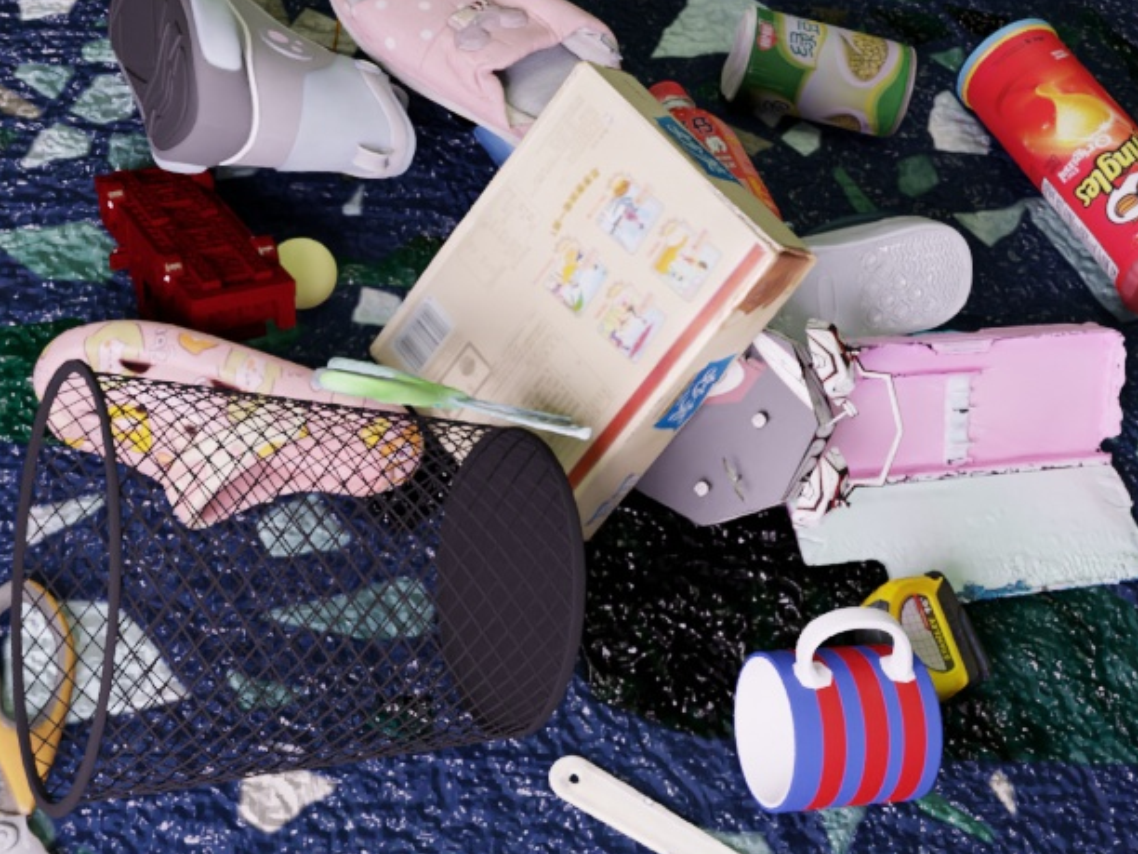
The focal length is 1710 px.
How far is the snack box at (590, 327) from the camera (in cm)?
88.6
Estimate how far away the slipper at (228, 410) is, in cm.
84.8
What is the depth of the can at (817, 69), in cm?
118.0
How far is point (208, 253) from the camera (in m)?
0.900
